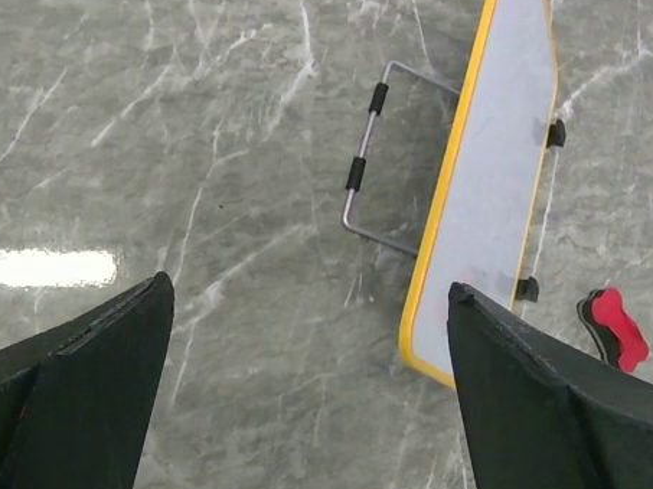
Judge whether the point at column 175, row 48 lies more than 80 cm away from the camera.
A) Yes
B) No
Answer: B
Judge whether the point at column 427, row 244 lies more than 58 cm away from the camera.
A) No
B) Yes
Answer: A
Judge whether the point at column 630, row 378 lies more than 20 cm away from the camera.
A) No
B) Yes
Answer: A
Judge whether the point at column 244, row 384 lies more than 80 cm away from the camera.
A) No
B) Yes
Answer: A
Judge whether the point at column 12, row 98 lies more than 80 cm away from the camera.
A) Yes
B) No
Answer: B
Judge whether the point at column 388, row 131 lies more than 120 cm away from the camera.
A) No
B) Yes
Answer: A
